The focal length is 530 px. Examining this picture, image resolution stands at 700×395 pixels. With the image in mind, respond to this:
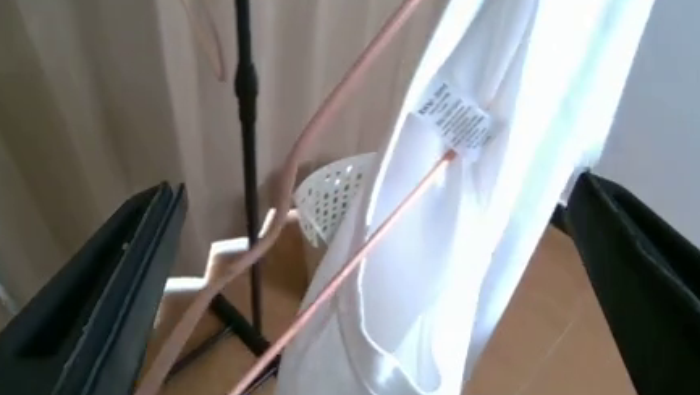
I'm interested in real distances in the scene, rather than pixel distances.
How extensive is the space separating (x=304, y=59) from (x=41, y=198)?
62.9 cm

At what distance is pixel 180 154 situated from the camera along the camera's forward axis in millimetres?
1075

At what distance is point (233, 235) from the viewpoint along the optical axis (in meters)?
1.516

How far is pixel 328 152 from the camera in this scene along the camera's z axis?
5.214 feet

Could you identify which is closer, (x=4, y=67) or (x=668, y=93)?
(x=4, y=67)

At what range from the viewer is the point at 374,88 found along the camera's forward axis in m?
1.548

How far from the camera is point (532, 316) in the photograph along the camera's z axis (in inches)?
59.03

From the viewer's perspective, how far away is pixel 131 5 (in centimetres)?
82.8

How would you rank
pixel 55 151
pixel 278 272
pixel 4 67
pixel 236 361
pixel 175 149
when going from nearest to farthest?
pixel 4 67, pixel 55 151, pixel 175 149, pixel 236 361, pixel 278 272

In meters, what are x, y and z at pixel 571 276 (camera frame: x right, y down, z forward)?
(0.676, 0.240, 1.618)

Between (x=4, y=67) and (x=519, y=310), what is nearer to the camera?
(x=4, y=67)

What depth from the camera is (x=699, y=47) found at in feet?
4.267

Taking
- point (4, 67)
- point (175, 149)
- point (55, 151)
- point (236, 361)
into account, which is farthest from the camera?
point (236, 361)

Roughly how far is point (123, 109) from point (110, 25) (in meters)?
0.169

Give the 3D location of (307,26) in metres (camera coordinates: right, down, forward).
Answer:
(-0.094, -0.375, 1.175)

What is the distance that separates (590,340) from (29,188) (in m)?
1.409

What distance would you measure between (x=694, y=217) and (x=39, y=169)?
1608 mm

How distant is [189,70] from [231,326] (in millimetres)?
673

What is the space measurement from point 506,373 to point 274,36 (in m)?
1.006

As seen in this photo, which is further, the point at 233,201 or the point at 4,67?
the point at 233,201

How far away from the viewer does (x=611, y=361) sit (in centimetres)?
141.6

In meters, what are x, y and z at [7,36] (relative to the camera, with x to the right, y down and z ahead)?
(-0.471, -0.221, 0.718)

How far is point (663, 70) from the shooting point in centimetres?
137.3
